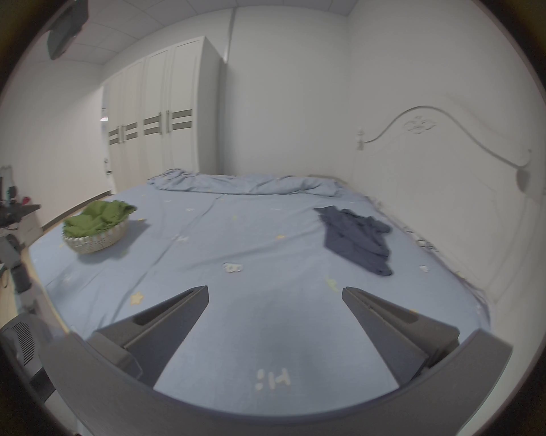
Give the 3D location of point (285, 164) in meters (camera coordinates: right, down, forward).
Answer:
(0.162, -0.679, 1.788)

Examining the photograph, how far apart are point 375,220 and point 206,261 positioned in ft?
2.23

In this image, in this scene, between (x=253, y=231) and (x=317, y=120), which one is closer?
(x=253, y=231)

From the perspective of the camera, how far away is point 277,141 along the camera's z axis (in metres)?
1.67

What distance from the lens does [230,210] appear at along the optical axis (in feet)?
2.15

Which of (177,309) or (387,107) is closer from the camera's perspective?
(177,309)

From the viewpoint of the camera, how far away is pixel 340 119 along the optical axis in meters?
1.50

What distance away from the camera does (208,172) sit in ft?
5.14

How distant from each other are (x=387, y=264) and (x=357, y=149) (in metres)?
1.24

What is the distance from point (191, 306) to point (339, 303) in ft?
0.98

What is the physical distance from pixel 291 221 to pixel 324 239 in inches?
6.40

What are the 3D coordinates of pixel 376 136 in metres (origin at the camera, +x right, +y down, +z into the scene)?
(0.779, -0.609, 0.865)

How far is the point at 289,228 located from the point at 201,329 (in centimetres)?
41.6

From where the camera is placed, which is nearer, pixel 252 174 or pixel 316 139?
pixel 252 174

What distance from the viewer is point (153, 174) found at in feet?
4.62

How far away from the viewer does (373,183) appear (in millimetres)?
956

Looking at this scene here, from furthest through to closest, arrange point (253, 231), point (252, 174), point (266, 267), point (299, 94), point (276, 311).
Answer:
point (299, 94) > point (252, 174) > point (253, 231) > point (266, 267) > point (276, 311)

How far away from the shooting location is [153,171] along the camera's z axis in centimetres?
139.7

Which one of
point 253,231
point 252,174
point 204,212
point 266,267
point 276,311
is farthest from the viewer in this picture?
point 252,174

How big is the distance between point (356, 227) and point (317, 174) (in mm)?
1434

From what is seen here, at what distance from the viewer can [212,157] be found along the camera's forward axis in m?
1.62

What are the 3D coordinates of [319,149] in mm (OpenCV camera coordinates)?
(580, -848, 1679)

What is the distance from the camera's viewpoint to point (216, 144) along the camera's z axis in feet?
5.50
